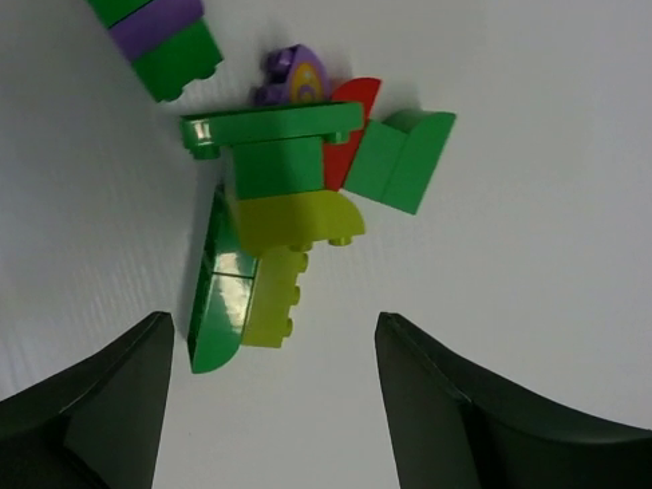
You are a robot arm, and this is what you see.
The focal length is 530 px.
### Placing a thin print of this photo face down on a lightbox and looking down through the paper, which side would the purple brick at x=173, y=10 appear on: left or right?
right

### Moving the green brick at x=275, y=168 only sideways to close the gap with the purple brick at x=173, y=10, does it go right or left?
left

